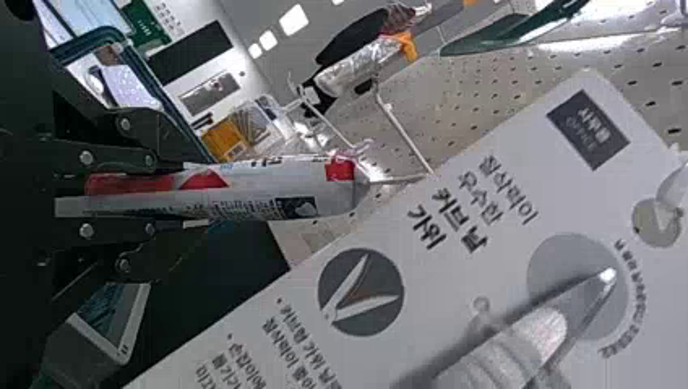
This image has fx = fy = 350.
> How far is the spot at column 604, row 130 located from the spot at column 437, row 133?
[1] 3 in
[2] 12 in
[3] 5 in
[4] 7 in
[2]
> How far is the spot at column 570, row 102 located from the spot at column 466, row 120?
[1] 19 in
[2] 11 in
[2]
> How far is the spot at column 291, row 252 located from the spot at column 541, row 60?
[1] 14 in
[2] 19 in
[1]
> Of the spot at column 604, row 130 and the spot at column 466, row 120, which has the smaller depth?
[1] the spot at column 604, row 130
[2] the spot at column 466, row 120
[1]
